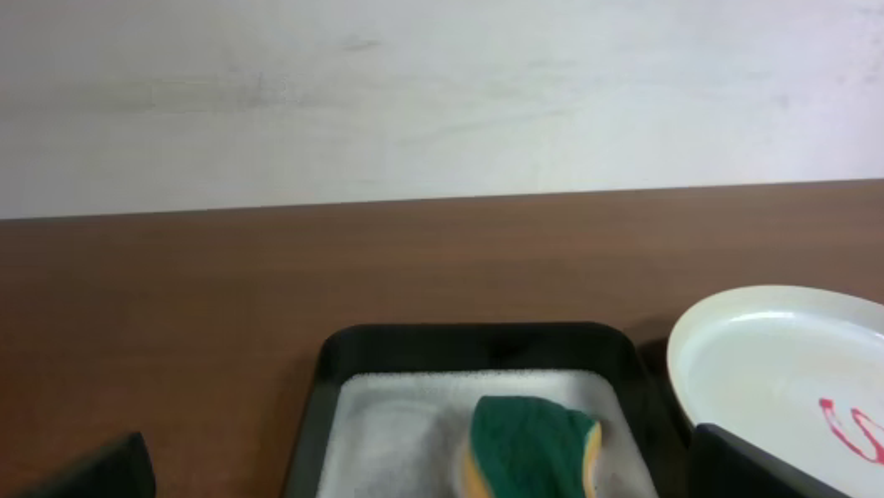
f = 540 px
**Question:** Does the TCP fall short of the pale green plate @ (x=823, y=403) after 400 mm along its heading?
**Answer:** no

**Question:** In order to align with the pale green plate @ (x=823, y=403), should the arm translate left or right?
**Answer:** right

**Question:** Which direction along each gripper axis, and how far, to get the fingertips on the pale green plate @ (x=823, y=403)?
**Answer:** 235 mm right, 138 mm down, 177 mm forward

